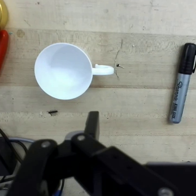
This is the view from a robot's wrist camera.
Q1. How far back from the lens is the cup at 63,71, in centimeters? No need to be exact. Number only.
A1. 33

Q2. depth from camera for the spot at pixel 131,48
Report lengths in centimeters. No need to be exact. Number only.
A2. 33

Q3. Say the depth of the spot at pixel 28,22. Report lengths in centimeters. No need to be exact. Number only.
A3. 32

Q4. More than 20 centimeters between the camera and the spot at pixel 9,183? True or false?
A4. True.

